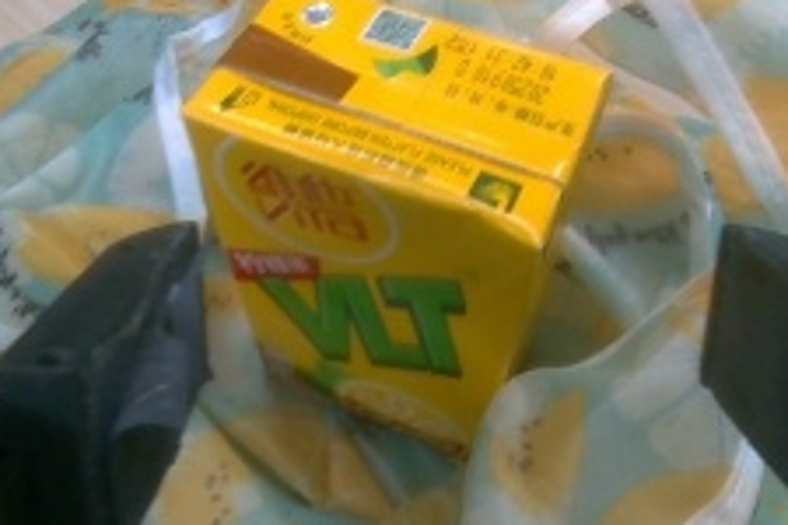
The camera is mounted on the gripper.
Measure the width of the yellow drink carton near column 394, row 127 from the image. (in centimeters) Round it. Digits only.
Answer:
6
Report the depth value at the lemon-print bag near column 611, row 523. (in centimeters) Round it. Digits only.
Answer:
12
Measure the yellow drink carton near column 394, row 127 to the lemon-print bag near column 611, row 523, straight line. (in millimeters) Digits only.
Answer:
72
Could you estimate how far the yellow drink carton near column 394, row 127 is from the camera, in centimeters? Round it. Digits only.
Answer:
12
